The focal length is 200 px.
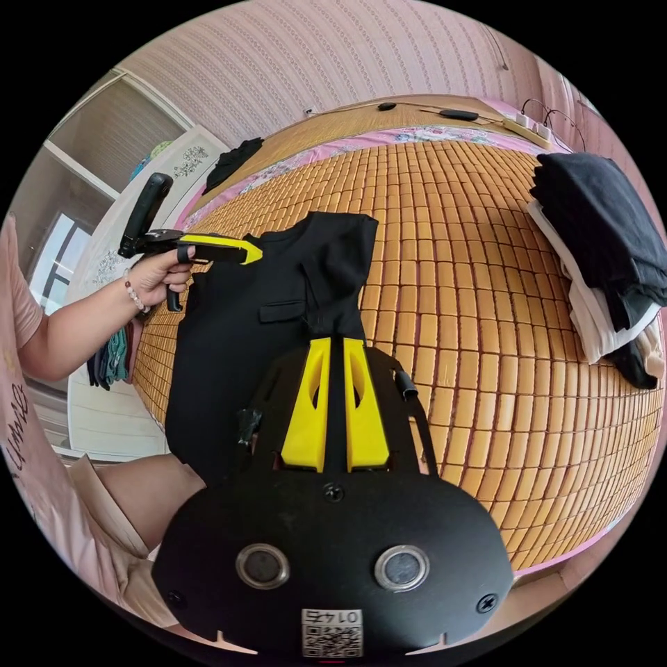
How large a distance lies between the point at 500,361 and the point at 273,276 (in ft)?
1.294

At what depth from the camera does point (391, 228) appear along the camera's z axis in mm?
298

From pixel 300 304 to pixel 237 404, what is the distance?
8.04 inches

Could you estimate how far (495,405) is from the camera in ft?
0.566

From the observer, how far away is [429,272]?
0.251 m

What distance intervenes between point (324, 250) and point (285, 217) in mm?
214

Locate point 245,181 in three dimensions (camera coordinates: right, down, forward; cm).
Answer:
(-44.8, -79.9, 72.1)

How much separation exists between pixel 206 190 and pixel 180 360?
1487 mm

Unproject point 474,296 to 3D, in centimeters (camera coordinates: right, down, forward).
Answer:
(18.2, -6.0, 21.6)

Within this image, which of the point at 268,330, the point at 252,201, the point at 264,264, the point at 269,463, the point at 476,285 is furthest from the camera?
the point at 252,201

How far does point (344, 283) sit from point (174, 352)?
0.540 m

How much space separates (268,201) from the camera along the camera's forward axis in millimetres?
508

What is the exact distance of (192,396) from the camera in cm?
36.9

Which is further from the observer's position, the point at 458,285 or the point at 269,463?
the point at 458,285

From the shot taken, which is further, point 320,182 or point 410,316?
point 320,182

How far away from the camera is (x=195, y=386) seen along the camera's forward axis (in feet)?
1.219

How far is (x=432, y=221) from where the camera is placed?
0.271 meters

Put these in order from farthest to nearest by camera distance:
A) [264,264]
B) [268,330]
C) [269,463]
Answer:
[264,264] → [268,330] → [269,463]

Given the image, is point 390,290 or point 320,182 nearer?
point 390,290

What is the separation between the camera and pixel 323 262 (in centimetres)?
31.6

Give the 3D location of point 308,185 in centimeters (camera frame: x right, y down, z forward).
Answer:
(-7.5, -43.8, 44.5)

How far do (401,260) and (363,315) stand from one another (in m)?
0.107

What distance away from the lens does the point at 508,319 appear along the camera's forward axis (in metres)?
0.189
